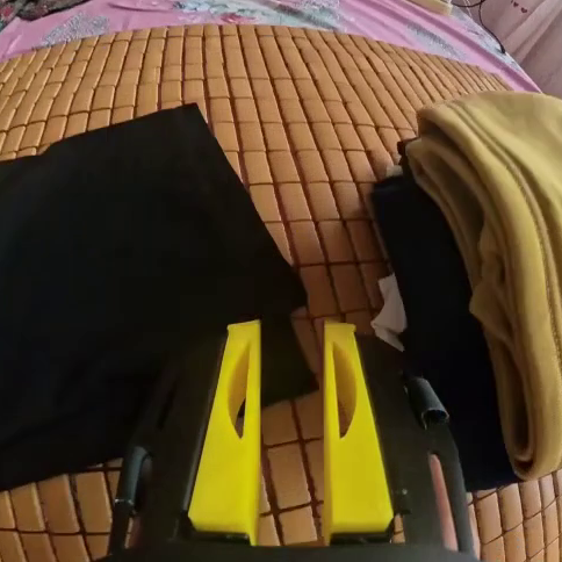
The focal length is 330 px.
<question>Pixel (268,110): less than 120 mm from camera?</question>
<answer>No.</answer>
<question>What is the direct line distance between pixel (463,250) and pixel (341,266)?</question>
<answer>Best guess: 92 mm.</answer>
<question>How much distance lies between pixel (415,272) and pixel (448,223), point to point?</question>
<answer>Around 36 mm, point to point.</answer>
